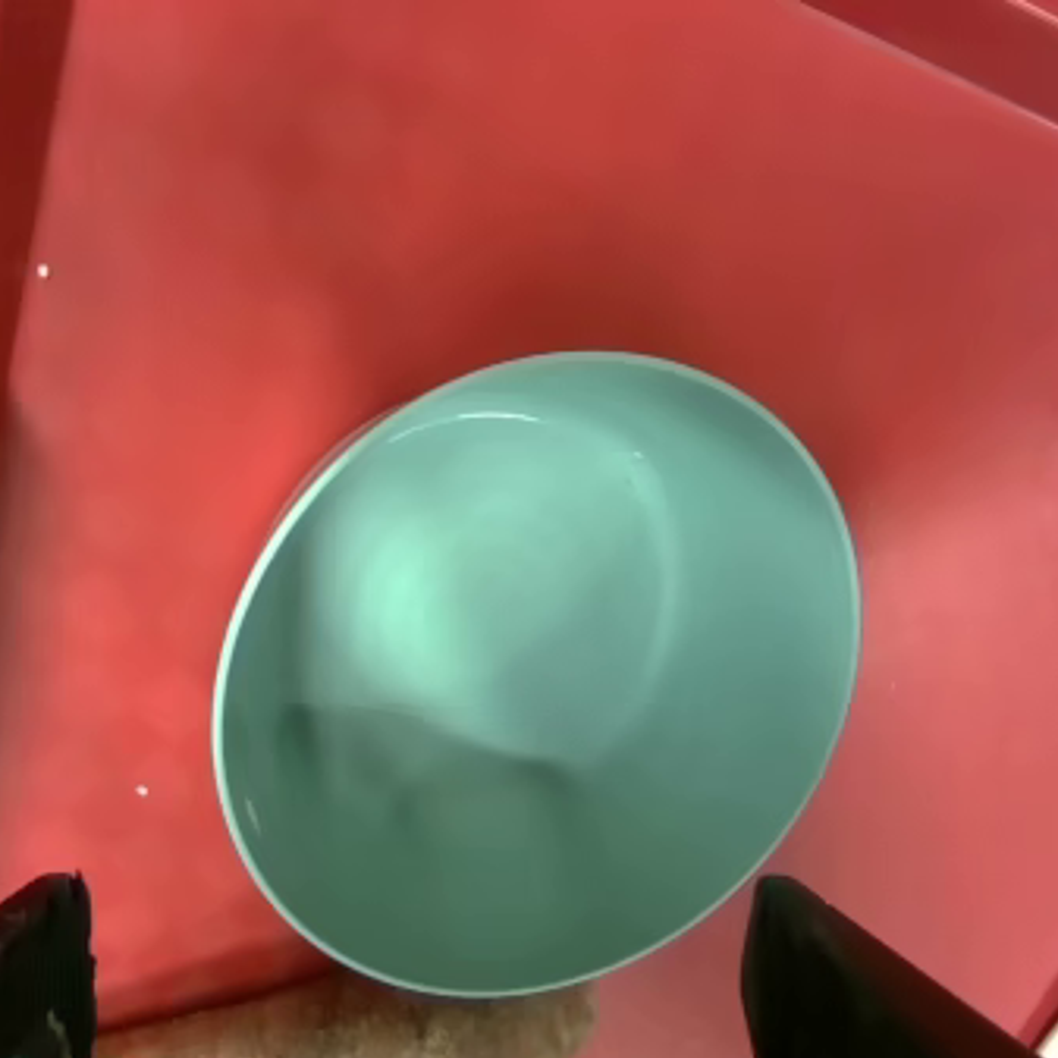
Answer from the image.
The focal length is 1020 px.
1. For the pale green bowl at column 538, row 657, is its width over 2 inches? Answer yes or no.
yes
